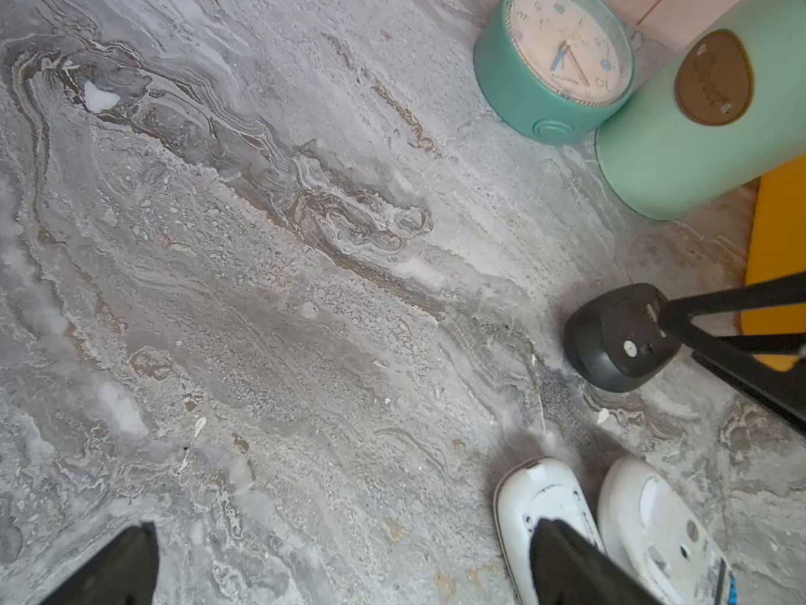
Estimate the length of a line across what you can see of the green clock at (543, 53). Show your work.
Physical size: about 11.4 cm
Edge pixels: (491, 18), (621, 106)
Size in pixels = sqrt((621 - 491)^2 + (106 - 18)^2) = 157 px
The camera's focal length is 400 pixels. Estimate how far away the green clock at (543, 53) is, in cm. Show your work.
Distance from the camera = focal length * physical size / size in pixels = 400 * 11.4 / 157 = 29.0 cm
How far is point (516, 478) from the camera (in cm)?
22.5
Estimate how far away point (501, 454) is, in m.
0.25
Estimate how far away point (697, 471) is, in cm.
28.0
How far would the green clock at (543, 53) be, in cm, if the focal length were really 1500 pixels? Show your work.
Distance from the camera = focal length * physical size / size in pixels = 1500 * 11.4 / 157 = 108.9 cm
